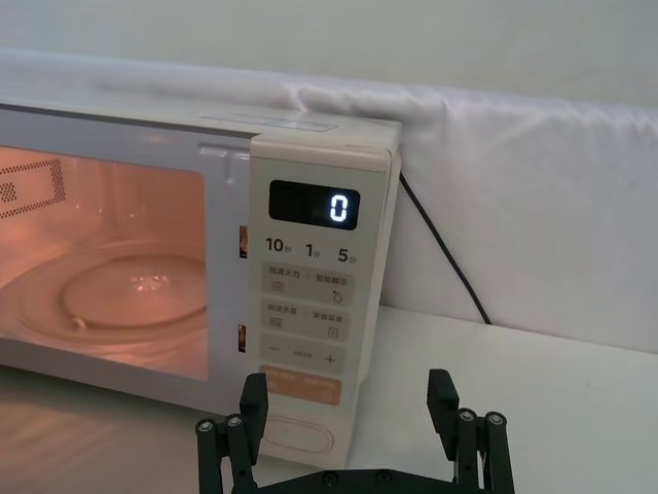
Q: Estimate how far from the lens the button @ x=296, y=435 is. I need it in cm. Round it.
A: 30cm.
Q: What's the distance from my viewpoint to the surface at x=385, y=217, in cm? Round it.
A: 24cm.
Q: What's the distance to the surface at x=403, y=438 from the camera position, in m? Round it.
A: 0.36m.
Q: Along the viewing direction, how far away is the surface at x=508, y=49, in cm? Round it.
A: 50cm.
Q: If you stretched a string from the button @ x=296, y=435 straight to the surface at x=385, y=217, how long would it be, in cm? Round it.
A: 18cm.
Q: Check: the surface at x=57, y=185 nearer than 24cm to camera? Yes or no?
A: No.
